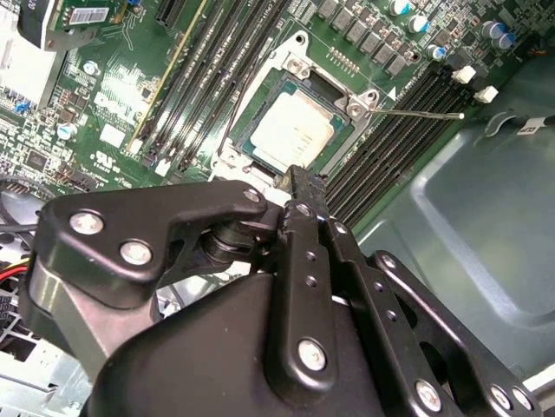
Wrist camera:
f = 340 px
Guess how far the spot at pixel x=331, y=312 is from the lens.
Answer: 77mm.
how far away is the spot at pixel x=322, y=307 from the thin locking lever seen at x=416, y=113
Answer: 176mm.
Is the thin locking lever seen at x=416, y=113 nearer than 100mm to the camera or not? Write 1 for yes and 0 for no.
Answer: 0
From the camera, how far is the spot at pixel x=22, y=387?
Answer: 223mm.
